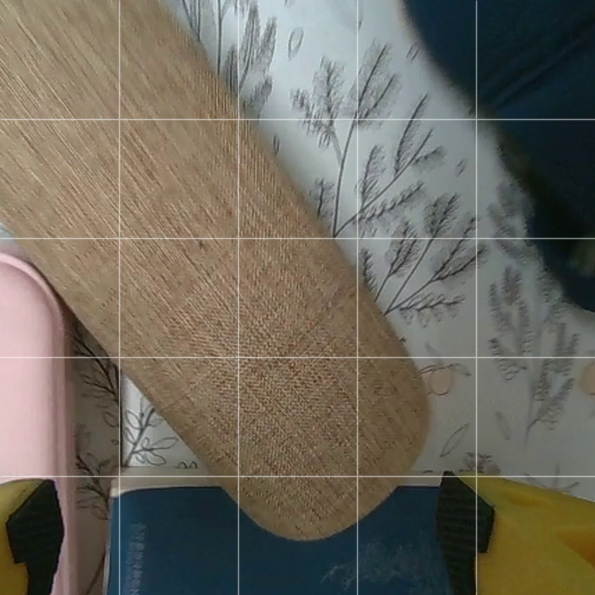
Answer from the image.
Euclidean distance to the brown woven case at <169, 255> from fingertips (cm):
5.5
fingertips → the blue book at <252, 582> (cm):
8.5
